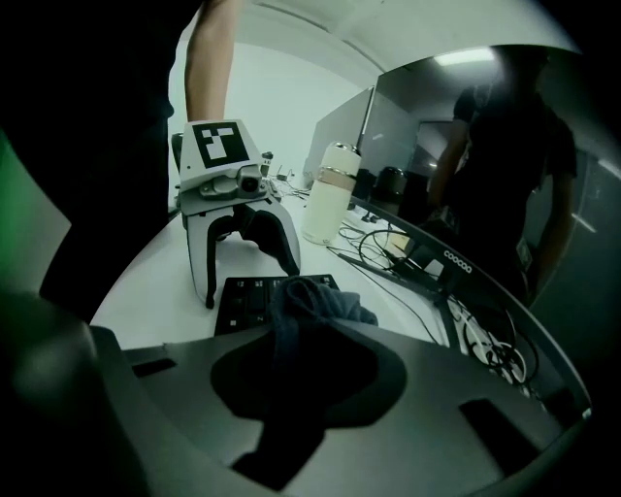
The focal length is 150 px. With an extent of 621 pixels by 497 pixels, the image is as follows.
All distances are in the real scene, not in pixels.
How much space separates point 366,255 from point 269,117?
195.7 centimetres

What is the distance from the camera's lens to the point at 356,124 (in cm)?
36.0

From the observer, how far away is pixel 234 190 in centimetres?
13.3

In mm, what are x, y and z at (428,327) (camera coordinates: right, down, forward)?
(172, 118, 161)

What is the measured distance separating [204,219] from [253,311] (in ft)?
0.328

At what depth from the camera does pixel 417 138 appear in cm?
18.5

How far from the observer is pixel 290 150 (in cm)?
156.3

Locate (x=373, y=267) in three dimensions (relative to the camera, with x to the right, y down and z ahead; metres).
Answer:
(0.118, 0.039, 0.259)

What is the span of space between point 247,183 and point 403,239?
44.0cm

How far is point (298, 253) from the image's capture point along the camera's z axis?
0.539 ft

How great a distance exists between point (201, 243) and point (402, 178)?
31.4 centimetres

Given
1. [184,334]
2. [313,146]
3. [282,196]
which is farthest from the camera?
[313,146]

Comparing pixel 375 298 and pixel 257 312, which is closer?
pixel 257 312

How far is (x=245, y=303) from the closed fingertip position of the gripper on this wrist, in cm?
6.2

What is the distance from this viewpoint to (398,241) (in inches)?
16.57

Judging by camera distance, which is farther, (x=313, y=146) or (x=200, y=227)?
(x=313, y=146)

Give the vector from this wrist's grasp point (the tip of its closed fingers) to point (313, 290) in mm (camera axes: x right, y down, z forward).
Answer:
(10, -19, 5)

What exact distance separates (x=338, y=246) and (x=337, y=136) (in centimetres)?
45.5

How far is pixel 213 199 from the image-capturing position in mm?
127

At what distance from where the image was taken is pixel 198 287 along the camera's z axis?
0.104 metres

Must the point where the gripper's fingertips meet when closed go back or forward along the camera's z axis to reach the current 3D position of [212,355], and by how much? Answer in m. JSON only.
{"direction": "back", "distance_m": 0.063}

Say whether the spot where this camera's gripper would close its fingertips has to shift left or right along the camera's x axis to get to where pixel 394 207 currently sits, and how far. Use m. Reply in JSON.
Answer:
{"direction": "right", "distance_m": 0.164}

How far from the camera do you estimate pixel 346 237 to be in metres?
0.387

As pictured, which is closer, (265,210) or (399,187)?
(265,210)

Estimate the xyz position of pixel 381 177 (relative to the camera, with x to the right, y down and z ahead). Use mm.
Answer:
(153, -148, 274)

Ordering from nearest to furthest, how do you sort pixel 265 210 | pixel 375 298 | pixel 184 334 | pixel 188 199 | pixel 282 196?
1. pixel 184 334
2. pixel 188 199
3. pixel 265 210
4. pixel 375 298
5. pixel 282 196
